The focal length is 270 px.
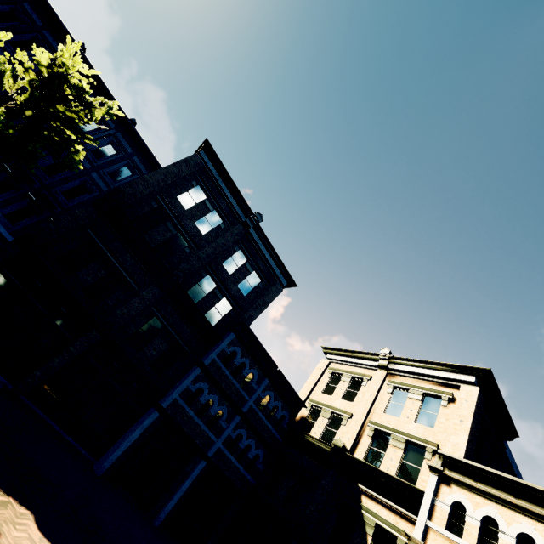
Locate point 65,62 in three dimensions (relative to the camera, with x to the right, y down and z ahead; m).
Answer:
(-7.52, -7.61, 9.88)

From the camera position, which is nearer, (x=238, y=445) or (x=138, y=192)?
(x=138, y=192)

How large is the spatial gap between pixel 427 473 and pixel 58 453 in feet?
51.5

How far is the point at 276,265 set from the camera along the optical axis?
20062 mm

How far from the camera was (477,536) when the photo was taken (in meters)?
9.65

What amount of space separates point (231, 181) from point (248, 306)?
849 cm

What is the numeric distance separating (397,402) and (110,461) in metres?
15.5

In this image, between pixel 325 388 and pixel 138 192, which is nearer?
pixel 138 192

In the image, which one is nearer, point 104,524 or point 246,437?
point 104,524

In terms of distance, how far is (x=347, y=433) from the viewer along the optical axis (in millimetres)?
16125

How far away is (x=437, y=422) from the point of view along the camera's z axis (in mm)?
14203

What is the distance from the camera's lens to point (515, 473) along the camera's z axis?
16734mm

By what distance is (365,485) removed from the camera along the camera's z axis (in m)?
13.5

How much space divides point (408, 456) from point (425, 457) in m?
0.87

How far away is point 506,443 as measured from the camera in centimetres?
1636

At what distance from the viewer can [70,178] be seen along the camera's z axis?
54.4ft

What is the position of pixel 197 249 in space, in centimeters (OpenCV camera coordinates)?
(-454, -137, 1659)

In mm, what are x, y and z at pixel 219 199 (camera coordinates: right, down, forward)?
(-3489, -4851, 18156)

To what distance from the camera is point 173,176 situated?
53.1ft

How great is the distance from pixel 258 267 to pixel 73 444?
13494 millimetres

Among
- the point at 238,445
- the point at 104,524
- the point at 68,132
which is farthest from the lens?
the point at 238,445

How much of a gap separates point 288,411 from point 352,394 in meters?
4.52

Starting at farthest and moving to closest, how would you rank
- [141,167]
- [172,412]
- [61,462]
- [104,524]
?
[141,167] → [172,412] → [61,462] → [104,524]
